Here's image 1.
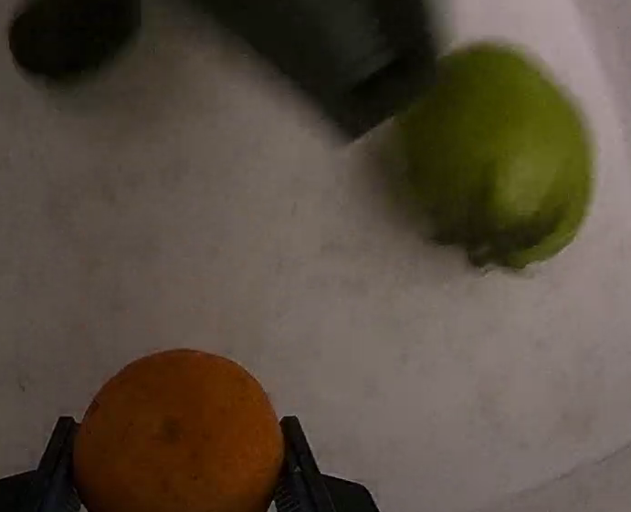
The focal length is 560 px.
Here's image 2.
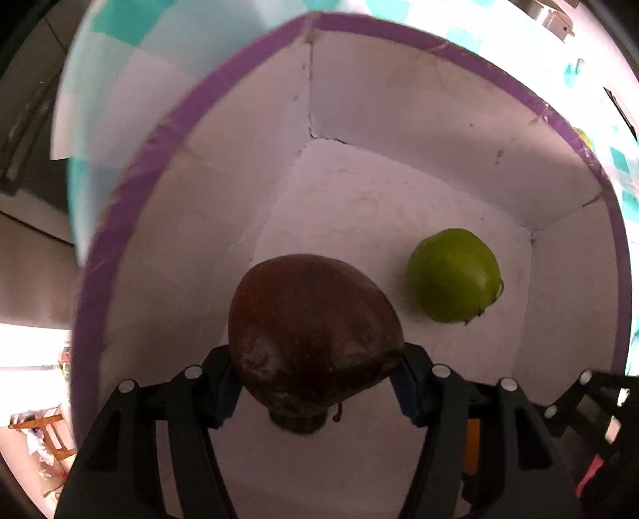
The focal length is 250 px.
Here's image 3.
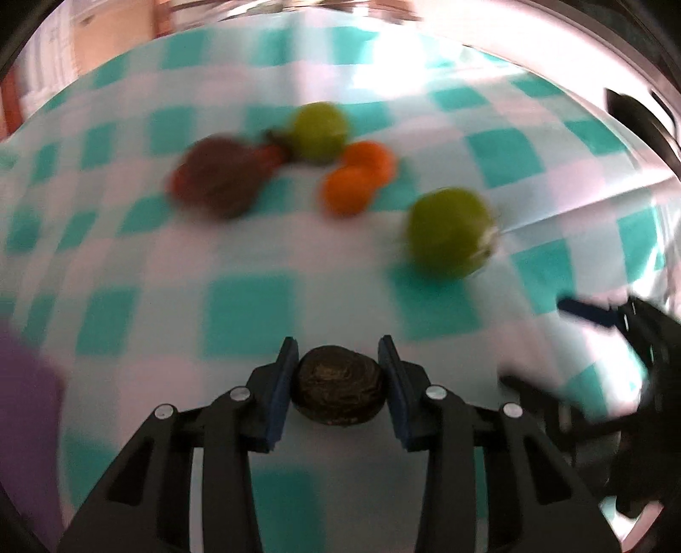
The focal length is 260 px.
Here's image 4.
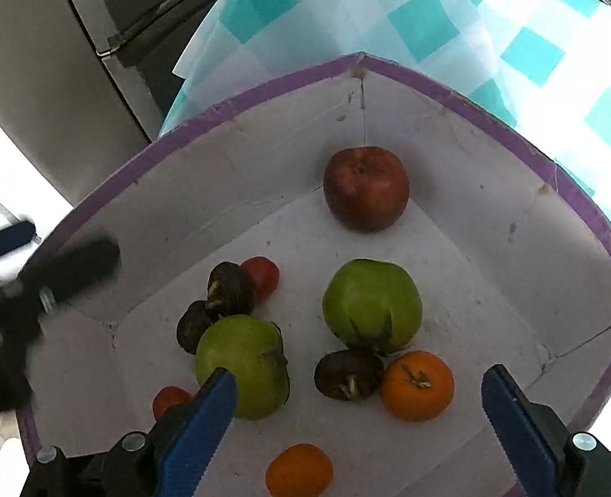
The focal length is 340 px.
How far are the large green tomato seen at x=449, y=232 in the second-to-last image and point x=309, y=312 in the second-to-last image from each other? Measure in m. About 0.088 metres, straight-line.
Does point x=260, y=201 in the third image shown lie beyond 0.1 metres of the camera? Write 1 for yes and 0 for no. 1
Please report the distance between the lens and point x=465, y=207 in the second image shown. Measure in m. The depth is 0.172 metres.
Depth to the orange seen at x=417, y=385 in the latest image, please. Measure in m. Approximately 0.170 metres.
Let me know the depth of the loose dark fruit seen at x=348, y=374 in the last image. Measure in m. 0.183 metres, roughly.
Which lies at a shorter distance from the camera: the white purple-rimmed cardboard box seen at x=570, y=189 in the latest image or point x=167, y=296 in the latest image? The white purple-rimmed cardboard box seen at x=570, y=189 in the latest image sits closer.
